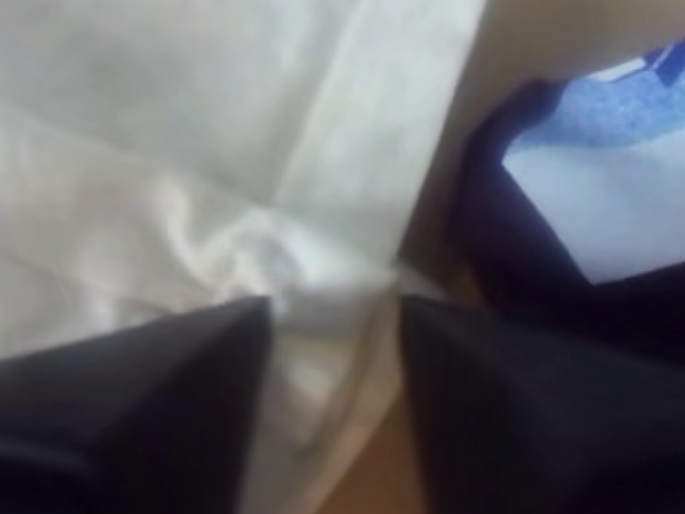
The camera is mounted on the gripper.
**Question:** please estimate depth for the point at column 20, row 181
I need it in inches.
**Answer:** Somewhere near 5.8 in.

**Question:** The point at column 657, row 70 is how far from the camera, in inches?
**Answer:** Roughly 4.4 in.

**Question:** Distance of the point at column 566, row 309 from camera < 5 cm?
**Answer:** No

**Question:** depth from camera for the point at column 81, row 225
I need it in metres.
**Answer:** 0.147 m.

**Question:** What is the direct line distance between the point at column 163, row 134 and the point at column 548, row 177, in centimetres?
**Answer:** Just about 9.2 cm.

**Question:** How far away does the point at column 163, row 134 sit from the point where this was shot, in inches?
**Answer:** Maybe 5.8 in.

